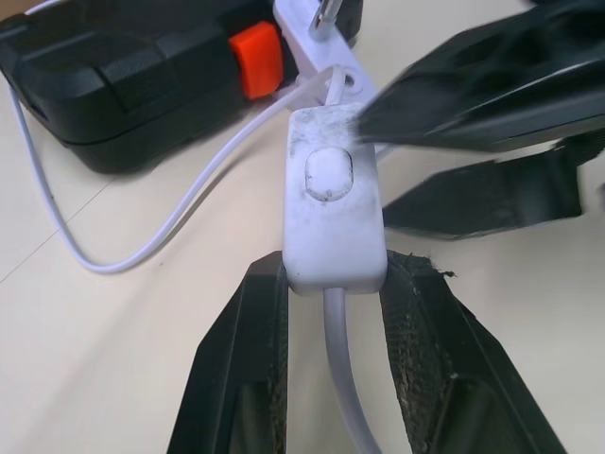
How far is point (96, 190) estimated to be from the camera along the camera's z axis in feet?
0.77

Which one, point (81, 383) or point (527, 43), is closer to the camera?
point (527, 43)

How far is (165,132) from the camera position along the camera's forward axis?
218 millimetres

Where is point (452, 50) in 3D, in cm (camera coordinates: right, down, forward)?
(3.3, -4.0, 8.2)

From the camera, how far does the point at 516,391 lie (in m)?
0.06

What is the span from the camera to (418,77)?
8.8 centimetres

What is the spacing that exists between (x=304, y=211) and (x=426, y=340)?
3.9 centimetres

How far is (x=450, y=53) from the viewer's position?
8.2 cm

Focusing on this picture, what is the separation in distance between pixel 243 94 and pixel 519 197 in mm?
166

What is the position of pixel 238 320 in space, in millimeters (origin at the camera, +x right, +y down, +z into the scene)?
(-12, 17, 70)

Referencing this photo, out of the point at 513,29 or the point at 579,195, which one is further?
the point at 579,195

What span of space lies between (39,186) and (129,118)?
0.10 metres

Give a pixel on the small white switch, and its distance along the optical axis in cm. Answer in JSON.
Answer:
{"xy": [333, 204], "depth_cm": 8.8}

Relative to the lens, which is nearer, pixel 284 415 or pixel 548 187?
pixel 284 415

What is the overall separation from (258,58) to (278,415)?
19.6cm

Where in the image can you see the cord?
[142,251]

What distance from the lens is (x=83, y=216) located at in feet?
0.74

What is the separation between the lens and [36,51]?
7.38 inches

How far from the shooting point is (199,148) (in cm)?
24.9
